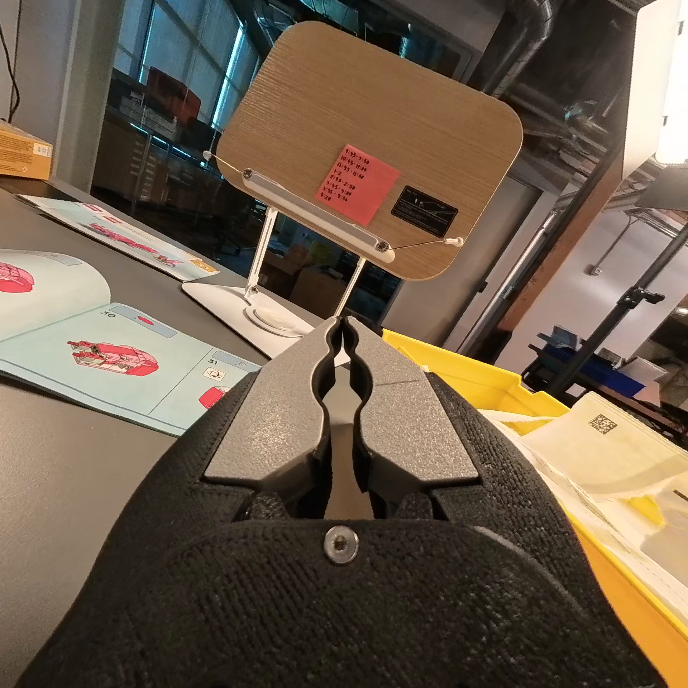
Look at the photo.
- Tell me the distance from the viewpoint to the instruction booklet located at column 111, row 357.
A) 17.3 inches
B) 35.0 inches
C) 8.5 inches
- C
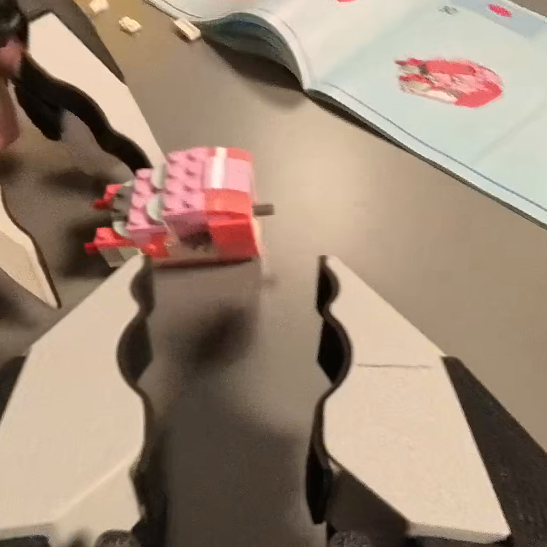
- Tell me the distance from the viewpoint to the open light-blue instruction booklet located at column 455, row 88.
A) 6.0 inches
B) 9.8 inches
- B
